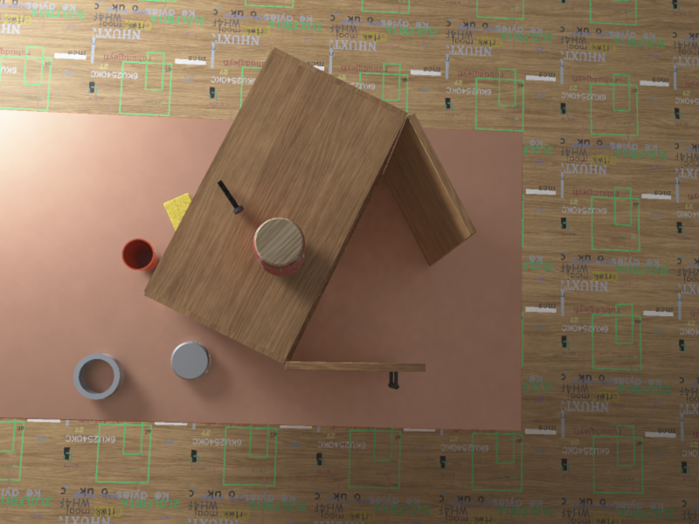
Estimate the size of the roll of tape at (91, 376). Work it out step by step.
Physical span ≈ 10.7 cm
Edges: (73, 376), (123, 376)
Span in the image = 123 − 73 = 50 px
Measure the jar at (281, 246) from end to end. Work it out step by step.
Physical span ≈ 7.8 cm
Edges: (253, 246), (304, 246)
Span in the image = 304 − 253 = 51 px
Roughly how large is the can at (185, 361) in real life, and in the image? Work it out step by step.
Physical span ≈ 8.6 cm
Edges: (170, 361), (210, 361)
Span in the image = 210 − 170 = 40 px
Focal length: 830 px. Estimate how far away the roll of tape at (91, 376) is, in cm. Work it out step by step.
Depth = focal length × physical span / span in the image = 830 × 10.7 / 50 = 177.6 cm
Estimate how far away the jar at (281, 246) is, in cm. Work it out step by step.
Depth = focal length × physical span / span in the image = 830 × 7.8 / 51 = 126.9 cm
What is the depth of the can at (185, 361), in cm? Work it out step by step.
Depth = focal length × physical span / span in the image = 830 × 8.6 / 40 = 178.4 cm
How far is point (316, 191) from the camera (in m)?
1.441
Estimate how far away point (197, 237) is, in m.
1.420
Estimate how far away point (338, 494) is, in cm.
246.6
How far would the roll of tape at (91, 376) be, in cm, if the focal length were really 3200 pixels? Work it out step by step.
Depth = focal length × physical span / span in the image = 3200 × 10.7 / 50 = 684.8 cm
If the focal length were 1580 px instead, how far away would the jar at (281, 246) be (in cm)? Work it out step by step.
Depth = focal length × physical span / span in the image = 1580 × 7.8 / 51 = 241.6 cm
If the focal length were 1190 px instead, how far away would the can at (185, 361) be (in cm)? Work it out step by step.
Depth = focal length × physical span / span in the image = 1190 × 8.6 / 40 = 255.8 cm
